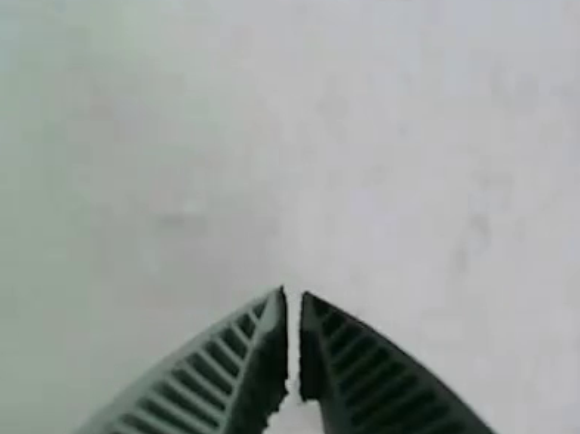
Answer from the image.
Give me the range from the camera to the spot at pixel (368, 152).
About 6.6 inches.

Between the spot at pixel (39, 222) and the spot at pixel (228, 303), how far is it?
About 2.2 inches.

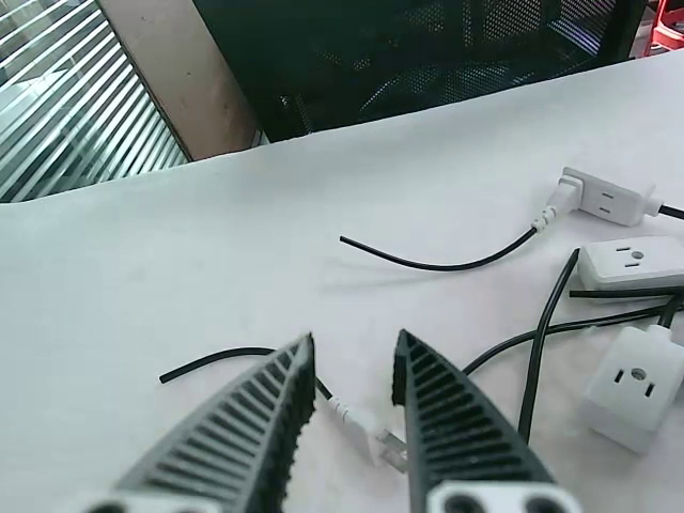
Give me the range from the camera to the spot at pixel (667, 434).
About 8.0 inches.

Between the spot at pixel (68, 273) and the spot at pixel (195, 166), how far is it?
About 6.3 inches.

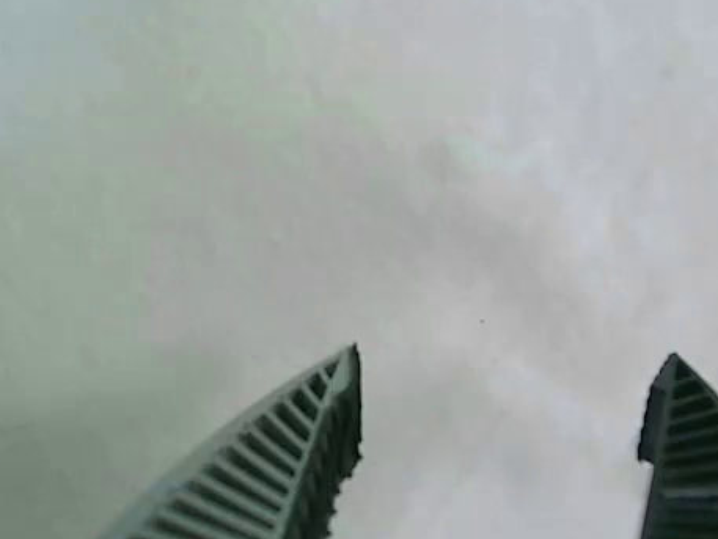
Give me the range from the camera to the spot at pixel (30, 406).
About 6.8 inches.

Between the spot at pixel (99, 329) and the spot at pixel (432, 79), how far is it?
About 3.8 inches.

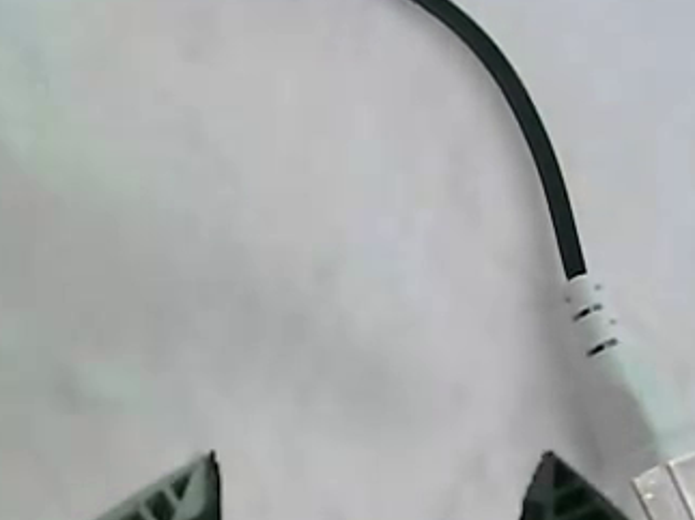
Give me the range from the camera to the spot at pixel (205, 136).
About 7.6 inches.

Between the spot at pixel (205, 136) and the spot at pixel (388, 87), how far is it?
About 1.5 inches.

